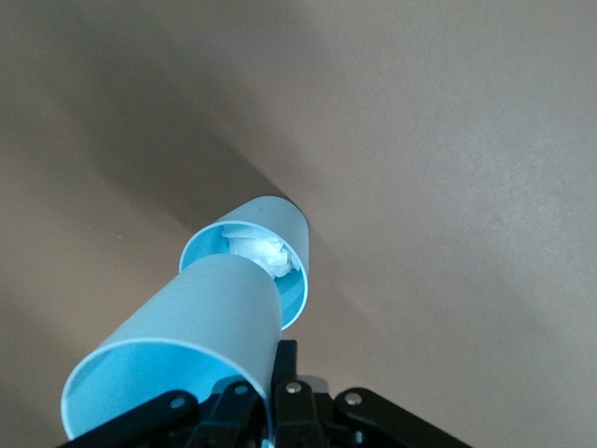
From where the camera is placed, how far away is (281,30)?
233 mm

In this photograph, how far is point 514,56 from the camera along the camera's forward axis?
216mm

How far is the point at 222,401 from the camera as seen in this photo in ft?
0.362

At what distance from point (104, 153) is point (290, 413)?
26.5 cm

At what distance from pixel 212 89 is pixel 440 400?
320mm

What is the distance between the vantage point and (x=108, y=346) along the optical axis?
4.75 inches

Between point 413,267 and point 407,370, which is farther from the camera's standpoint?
point 407,370

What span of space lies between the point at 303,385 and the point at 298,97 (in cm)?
19.0

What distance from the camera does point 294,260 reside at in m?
0.254

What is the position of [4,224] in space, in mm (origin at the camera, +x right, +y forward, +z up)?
(-273, 329, 1)

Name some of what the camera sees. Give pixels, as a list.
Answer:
- light-blue cup (177, 346)

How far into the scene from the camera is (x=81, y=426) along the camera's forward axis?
137 mm

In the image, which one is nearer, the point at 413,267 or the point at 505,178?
the point at 505,178

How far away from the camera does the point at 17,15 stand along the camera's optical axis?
25.9cm

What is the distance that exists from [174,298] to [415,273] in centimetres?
19.4

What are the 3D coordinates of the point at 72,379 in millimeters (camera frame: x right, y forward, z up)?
(-84, 132, -57)

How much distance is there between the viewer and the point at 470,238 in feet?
0.855

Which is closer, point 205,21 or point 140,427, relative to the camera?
point 140,427
